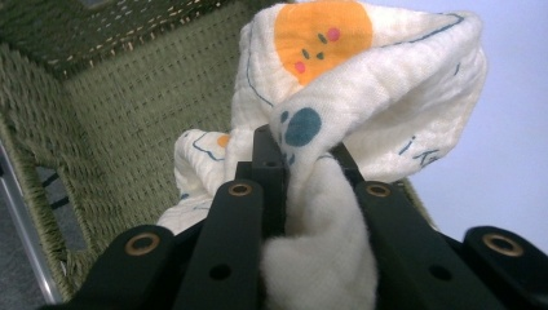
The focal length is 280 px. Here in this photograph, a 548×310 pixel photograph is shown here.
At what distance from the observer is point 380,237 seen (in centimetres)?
6.2

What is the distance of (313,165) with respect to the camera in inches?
3.53

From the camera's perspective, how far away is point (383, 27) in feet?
0.41

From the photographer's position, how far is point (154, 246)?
0.202 feet

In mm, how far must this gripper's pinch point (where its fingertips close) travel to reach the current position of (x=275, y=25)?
67

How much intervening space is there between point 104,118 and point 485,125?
45.9cm

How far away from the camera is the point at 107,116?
33.4 centimetres

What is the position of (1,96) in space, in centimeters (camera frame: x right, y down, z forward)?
(-22.5, -4.9, 23.1)

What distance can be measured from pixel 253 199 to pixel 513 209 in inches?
14.94

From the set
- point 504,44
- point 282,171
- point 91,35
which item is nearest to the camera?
point 282,171

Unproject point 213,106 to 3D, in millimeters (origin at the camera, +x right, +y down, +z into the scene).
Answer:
(-72, -58, 336)

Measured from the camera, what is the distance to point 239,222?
0.07 m

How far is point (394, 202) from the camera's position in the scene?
0.243 ft

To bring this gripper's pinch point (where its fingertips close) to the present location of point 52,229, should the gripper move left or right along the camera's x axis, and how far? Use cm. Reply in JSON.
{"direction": "left", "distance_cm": 17.6}

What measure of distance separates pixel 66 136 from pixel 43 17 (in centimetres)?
11.7

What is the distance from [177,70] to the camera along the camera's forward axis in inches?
13.52

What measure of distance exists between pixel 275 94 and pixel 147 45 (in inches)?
11.43

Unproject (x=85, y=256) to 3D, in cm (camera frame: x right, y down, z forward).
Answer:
(-15.5, 8.3, 22.9)

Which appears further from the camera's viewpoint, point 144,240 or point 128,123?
point 128,123

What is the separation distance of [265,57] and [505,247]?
113 millimetres

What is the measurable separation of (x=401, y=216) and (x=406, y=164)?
0.08 metres

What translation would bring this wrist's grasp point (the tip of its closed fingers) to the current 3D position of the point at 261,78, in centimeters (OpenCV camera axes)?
(-1.6, -3.9, 2.2)

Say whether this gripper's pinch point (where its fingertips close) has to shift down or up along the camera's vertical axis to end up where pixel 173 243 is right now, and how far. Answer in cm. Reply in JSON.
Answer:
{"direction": "down", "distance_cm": 1.8}

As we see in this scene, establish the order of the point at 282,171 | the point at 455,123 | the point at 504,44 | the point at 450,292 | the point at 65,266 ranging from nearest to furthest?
the point at 450,292 < the point at 282,171 < the point at 455,123 < the point at 65,266 < the point at 504,44

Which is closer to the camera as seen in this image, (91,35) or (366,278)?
(366,278)

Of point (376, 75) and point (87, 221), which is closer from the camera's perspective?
point (376, 75)

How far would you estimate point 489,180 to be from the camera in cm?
32.7
